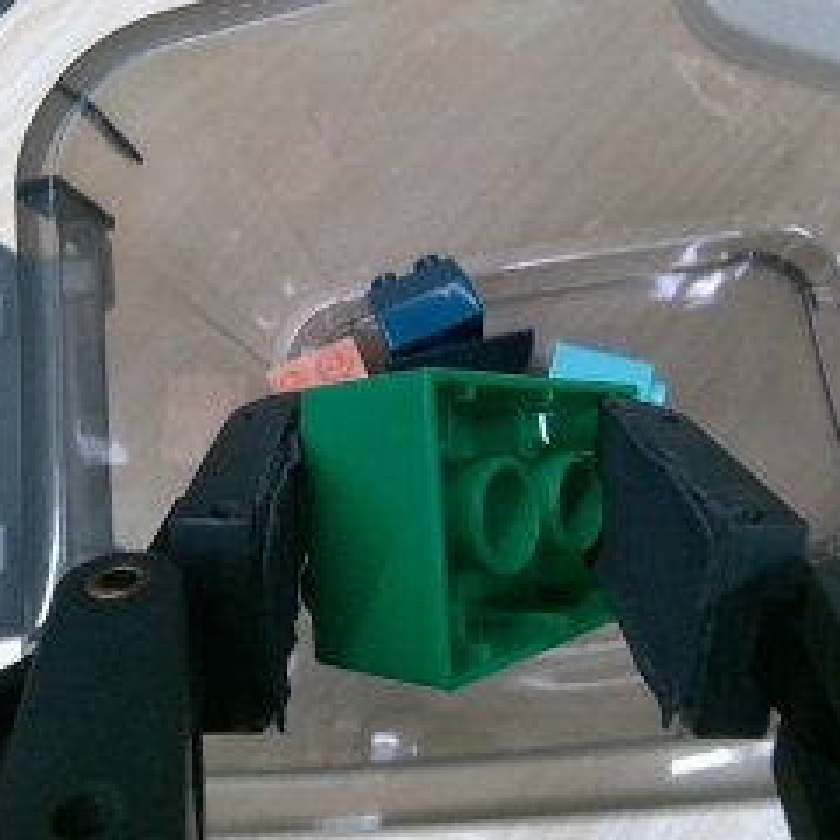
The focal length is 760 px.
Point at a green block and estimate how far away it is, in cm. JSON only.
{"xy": [453, 481], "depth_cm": 9.1}
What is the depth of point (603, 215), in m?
0.274
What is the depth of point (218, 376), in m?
0.226
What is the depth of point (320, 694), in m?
0.254
